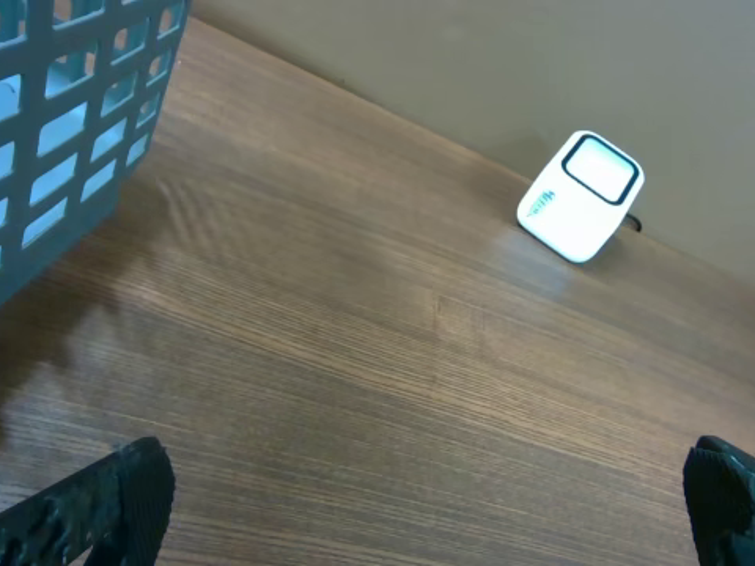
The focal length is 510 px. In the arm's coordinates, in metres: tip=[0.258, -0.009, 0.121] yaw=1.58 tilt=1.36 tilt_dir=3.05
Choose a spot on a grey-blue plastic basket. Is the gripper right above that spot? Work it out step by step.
Grey-blue plastic basket: at (88, 91)
Going straight down, the gripper lands: below the image
Gap right in the image ≈ -0.119 m
Gap up in the image ≈ 0.127 m
Image right, in the arm's axes = (cos(yaw), sin(yaw)) = (cos(1.58), sin(1.58)) = (-0.009, 1.000)
Image up, in the arm's axes = (-sin(yaw), cos(yaw)) = (-1.000, -0.009)
Move = gap right × image right + gap up × image up = -0.119 × (-0.009, 1.000) + 0.127 × (-1.000, -0.009) = (-0.126, -0.120) m
New position = tip + move = (0.258, -0.009) + (-0.126, -0.120) = (0.132, -0.129) m
Distance to move = √((-0.126)² + (-0.120)²) = 0.174 m
Lined up (within 0.02 m)? 0.174 ≥ 0.02, so no
